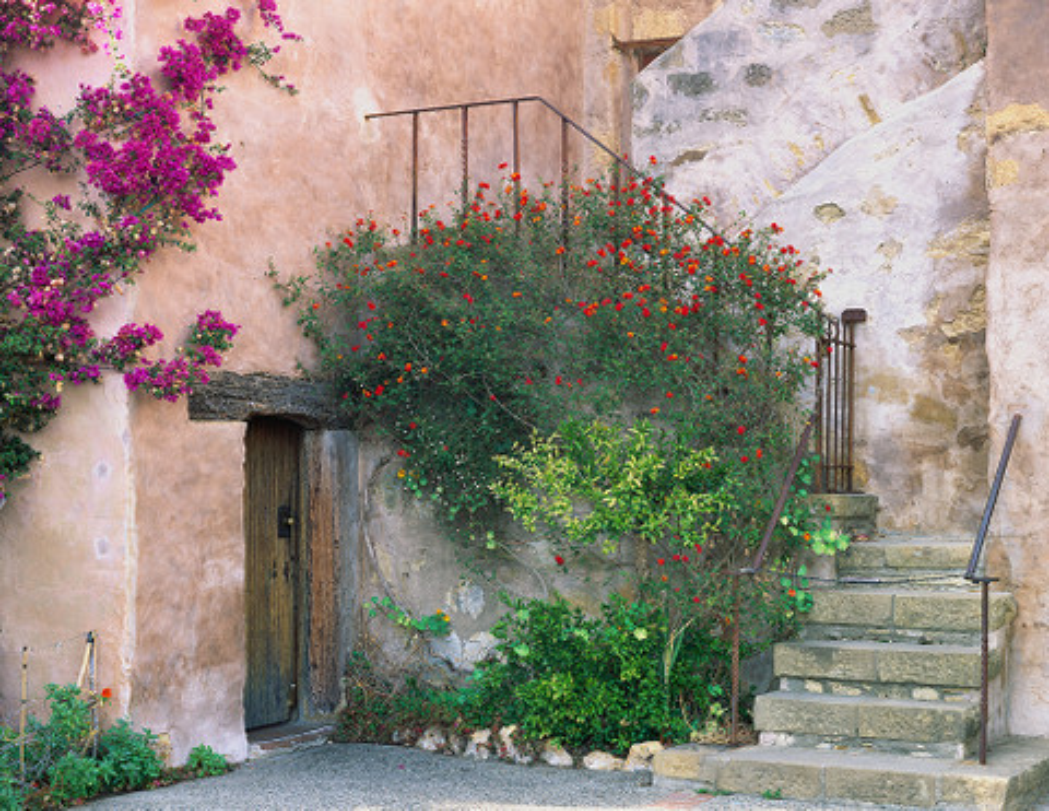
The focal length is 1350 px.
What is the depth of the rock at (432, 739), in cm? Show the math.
Edge pixels: (415, 743), (447, 743)
Physical span ≈ 17.4 cm
Span in pixels = 447 − 415 = 32 px
Depth = focal length × physical span ÷ span in pixels = 1350 × 17.4 ÷ 32 = 734.1 cm
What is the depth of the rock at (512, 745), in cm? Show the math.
Edge pixels: (502, 726), (529, 765)
Physical span ≈ 24.6 cm
Span in pixels = √((529 − 502)² + (765 − 726)²) = 47 px
Depth = focal length × physical span ÷ span in pixels = 1350 × 24.6 ÷ 47 = 706.6 cm
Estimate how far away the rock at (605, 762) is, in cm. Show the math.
Edge pixels: (582, 760), (623, 762)
Physical span ≈ 20.7 cm
Span in pixels = √((623 − 582)² + (762 − 760)²) = 41 px
Depth = focal length × physical span ÷ span in pixels = 1350 × 20.7 ÷ 41 = 681.6 cm
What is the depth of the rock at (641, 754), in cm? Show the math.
Edge pixels: (629, 749), (664, 748)
Physical span ≈ 17.3 cm
Span in pixels = √((664 − 629)² + (749 − 748)²) = 35 px
Depth = focal length × physical span ÷ span in pixels = 1350 × 17.3 ÷ 35 = 667.3 cm
